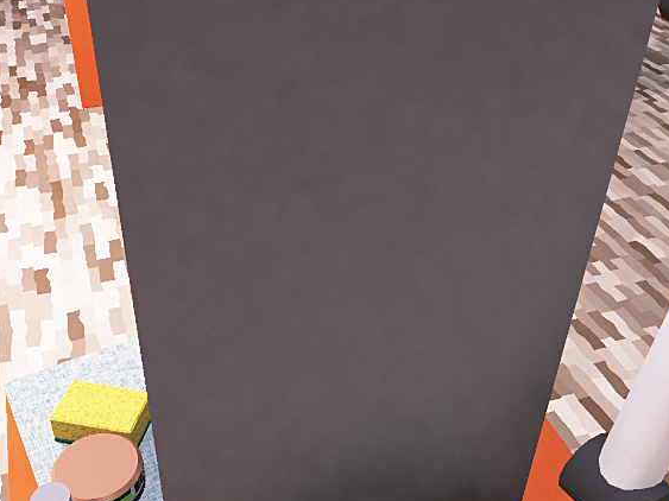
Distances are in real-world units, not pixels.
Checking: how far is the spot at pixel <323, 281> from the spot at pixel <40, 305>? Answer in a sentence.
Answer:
The distance of the spot at pixel <323, 281> from the spot at pixel <40, 305> is about 165.1 centimeters.
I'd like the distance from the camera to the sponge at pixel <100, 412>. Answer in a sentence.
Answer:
The sponge at pixel <100, 412> appears at a camera distance of 79.0 centimeters.
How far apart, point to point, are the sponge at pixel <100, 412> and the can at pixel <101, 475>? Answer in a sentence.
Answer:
The vector from the sponge at pixel <100, 412> to the can at pixel <101, 475> has a length of 7.9 centimeters.
